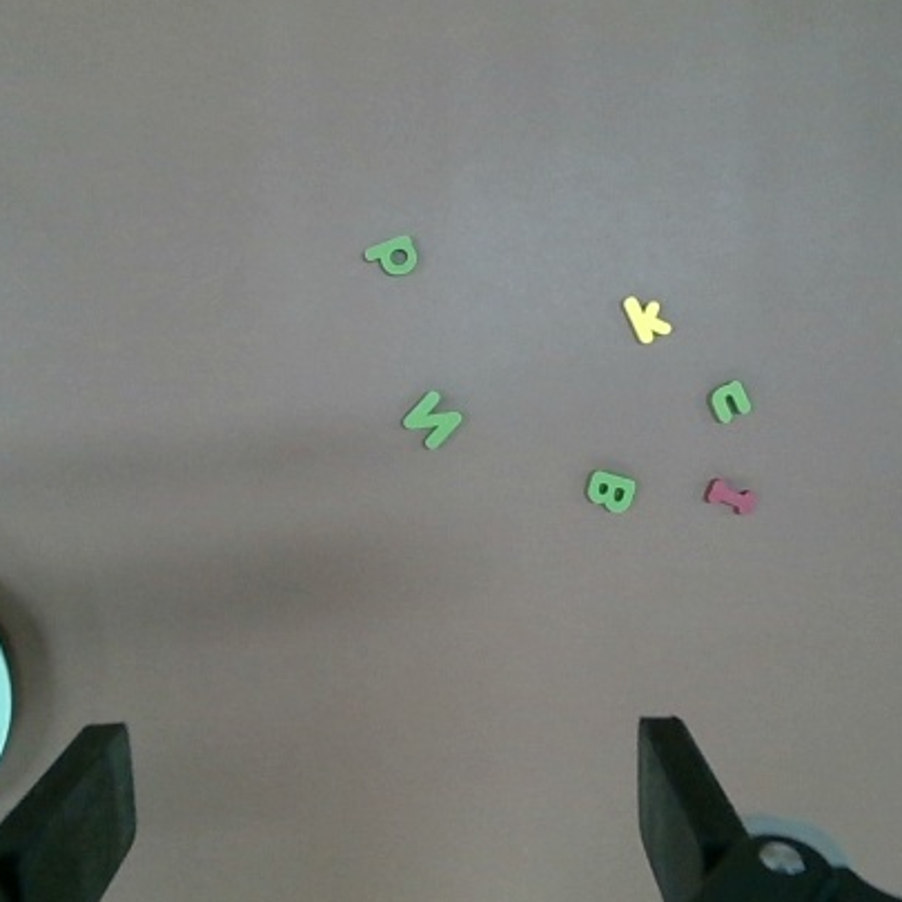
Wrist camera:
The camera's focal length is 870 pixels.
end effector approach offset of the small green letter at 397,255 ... 43 cm.
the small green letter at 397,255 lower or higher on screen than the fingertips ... Higher.
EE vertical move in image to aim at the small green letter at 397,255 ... Up.
